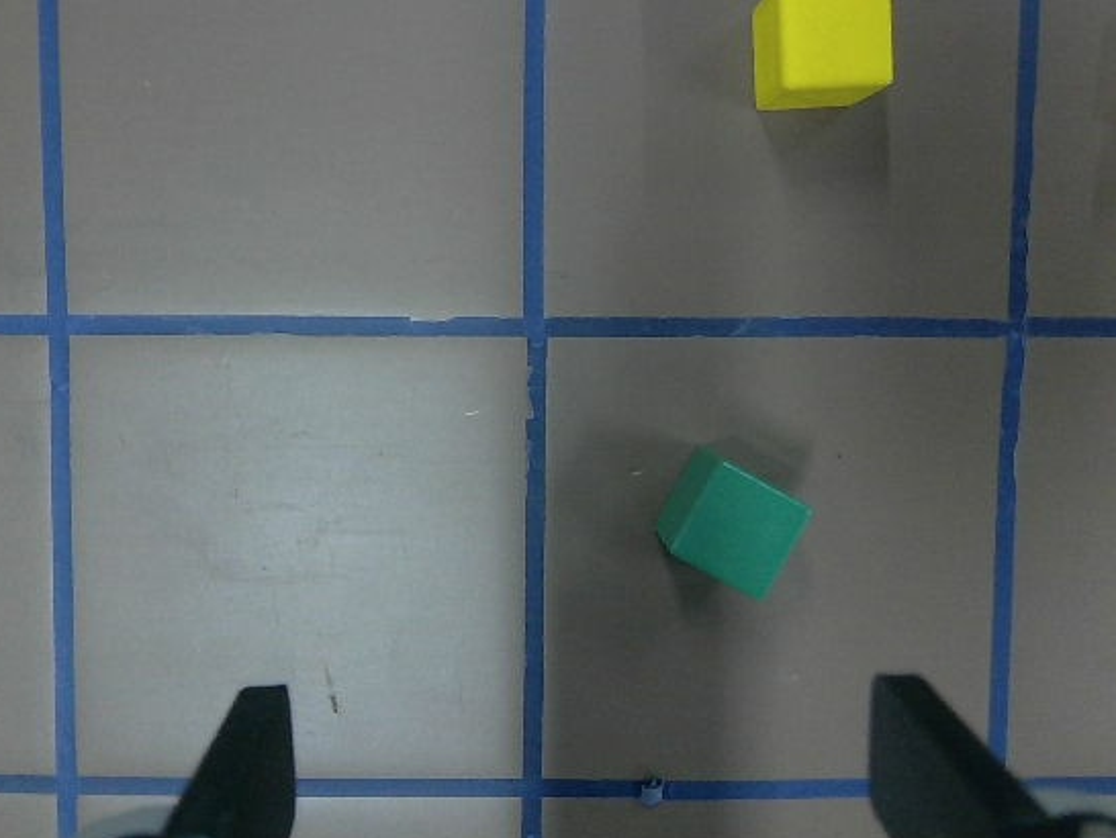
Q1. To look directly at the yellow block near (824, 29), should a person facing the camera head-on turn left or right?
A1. Left.

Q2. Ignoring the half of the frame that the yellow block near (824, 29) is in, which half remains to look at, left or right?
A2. Left.

